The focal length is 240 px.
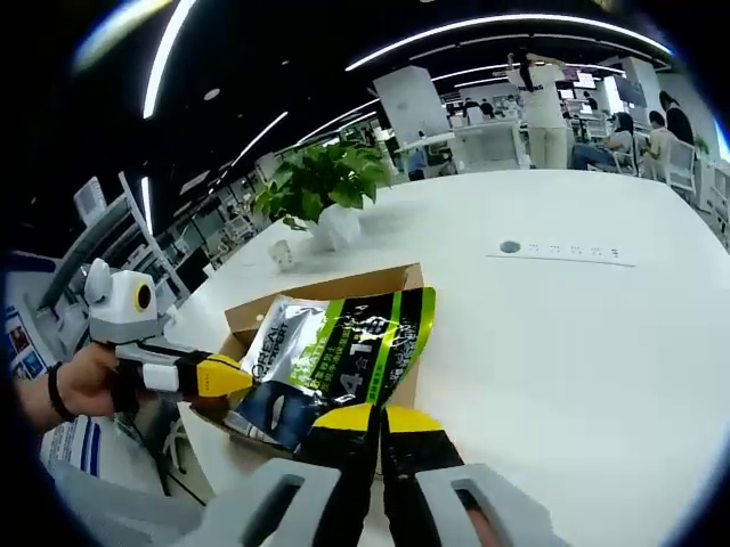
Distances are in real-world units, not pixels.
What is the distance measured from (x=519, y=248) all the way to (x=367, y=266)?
0.32 meters

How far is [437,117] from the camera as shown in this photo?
4.17 meters

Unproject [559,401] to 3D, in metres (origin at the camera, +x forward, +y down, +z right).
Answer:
(0.171, 0.108, 0.181)

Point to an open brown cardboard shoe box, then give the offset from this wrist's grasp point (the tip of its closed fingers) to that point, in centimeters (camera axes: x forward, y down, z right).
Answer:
[342, 285], offset (29.8, -6.9, -7.2)

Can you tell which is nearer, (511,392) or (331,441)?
(331,441)

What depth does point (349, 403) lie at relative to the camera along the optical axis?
0.12 metres

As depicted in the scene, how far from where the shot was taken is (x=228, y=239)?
4.50 meters

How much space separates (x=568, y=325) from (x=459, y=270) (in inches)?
8.21

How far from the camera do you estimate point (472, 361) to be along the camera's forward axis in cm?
25.6

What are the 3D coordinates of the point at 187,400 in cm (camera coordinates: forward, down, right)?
(13.1, 8.4, -14.8)

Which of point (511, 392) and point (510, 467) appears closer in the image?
point (510, 467)

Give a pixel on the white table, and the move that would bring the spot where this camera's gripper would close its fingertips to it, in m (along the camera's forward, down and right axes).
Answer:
[570,342], offset (0.082, 0.002, 0.215)

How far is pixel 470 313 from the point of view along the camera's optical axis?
1.027ft

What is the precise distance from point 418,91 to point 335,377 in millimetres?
5886

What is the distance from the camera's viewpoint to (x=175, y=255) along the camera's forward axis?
4.29 m

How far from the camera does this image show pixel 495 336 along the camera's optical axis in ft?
0.88

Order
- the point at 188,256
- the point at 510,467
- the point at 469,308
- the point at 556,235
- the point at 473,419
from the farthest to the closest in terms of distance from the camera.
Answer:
1. the point at 188,256
2. the point at 556,235
3. the point at 469,308
4. the point at 473,419
5. the point at 510,467

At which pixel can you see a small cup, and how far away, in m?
(280, 254), 0.686 m

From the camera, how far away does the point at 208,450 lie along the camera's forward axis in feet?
0.87

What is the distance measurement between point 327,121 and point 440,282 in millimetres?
6252

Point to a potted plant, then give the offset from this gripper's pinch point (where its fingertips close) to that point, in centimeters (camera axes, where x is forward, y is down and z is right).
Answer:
(325, 182), offset (41.6, -32.9, -13.8)
